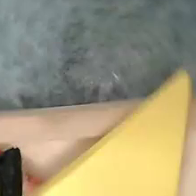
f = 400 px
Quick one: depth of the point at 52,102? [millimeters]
~148 millimeters
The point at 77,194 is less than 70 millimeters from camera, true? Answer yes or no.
no
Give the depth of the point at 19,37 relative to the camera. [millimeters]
~143 millimeters
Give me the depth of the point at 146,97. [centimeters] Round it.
~15 centimeters
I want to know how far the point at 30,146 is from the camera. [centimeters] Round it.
~15 centimeters
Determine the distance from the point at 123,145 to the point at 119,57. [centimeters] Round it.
~3 centimeters
